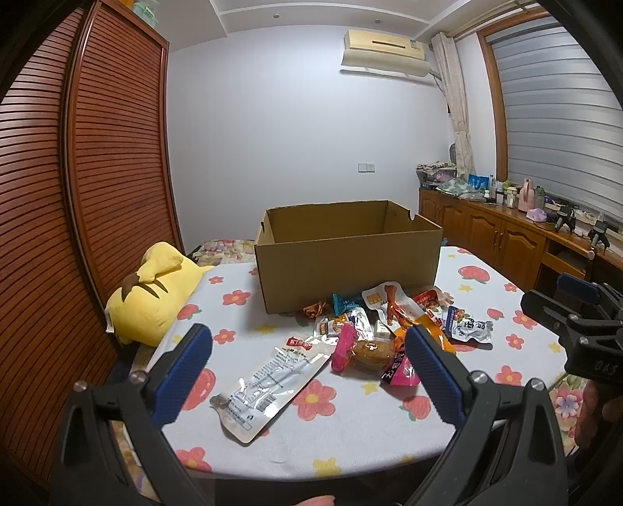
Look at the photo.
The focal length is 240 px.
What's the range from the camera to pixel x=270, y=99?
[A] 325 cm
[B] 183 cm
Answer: [B]
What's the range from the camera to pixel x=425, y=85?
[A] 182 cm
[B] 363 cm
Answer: [A]
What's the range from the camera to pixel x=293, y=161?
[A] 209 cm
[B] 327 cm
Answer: [A]
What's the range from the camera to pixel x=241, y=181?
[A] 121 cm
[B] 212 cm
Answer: [B]
